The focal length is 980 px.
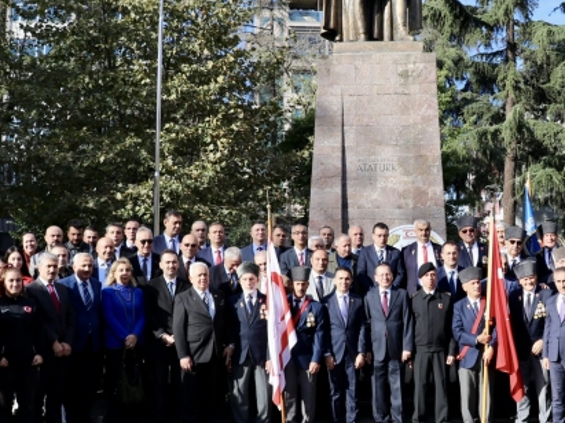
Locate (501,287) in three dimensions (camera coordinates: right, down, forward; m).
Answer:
(2.01, 0.71, 8.94)

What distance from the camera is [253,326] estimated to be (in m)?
9.26

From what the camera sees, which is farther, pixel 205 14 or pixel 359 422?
pixel 205 14

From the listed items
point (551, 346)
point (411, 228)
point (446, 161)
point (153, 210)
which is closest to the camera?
point (551, 346)

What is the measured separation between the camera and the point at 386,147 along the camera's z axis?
41.4 feet

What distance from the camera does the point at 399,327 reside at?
30.0 feet

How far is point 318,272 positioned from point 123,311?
73.5 inches

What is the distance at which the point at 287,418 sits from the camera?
9287 millimetres

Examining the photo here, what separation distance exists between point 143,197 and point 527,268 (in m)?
15.8

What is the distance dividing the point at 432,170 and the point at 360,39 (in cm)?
212

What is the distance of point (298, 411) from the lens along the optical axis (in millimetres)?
9550

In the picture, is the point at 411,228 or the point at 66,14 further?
the point at 66,14

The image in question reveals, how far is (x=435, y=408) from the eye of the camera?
924cm

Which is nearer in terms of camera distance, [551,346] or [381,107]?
[551,346]

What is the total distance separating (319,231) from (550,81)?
60.1 feet

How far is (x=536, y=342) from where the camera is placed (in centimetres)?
910

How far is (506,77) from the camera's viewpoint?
94.4 feet

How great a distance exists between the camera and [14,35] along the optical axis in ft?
109

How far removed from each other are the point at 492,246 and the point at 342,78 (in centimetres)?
480

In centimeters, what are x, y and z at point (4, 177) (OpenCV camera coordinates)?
(-754, -93, 2788)

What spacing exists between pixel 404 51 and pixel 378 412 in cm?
550

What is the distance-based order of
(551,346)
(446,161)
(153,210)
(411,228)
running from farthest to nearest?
(446,161) > (153,210) > (411,228) > (551,346)

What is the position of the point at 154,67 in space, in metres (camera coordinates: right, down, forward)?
(-3.16, -3.59, 24.93)
